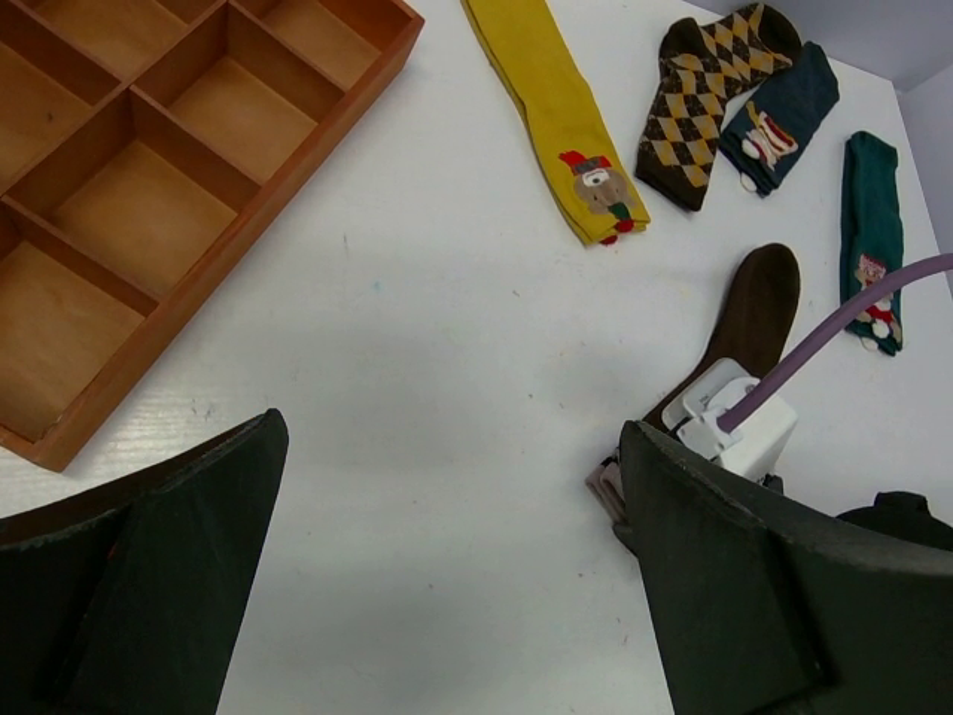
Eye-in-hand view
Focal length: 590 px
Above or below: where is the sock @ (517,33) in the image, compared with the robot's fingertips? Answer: above
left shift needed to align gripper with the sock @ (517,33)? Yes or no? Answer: no
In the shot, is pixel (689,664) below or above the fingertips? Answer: below
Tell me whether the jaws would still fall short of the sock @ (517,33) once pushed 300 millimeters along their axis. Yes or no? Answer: yes
